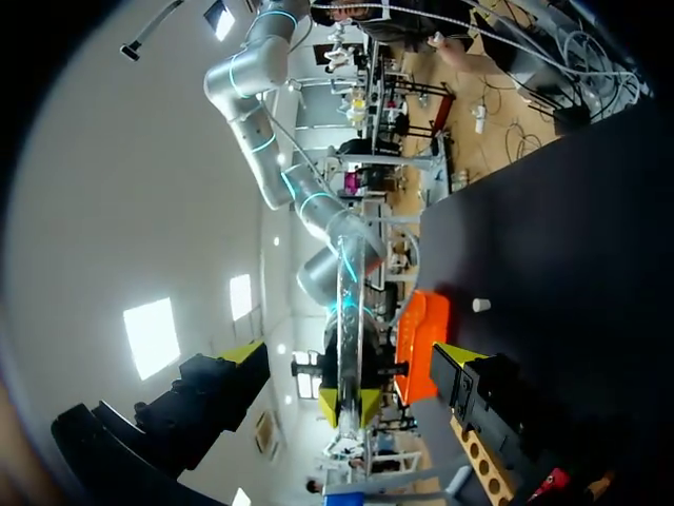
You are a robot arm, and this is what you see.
Does the spot at column 396, row 251 lie beyond 9.3 m of the camera?

nope

Please tell me the depth of the spot at column 450, row 246 as seen from the camera. Answer in meters.

0.48

Distance of the spot at column 282, row 227 from the lens? Answer in meters.

4.90

Any idea how far the spot at column 460, row 217 is from the spot at column 450, row 246? Answer in meters.

0.08

depth of the spot at column 245, row 332
Answer in meters.

3.22

How much is the distance from the spot at column 245, row 332 to the spot at column 282, row 227? Answer in meters.

2.57

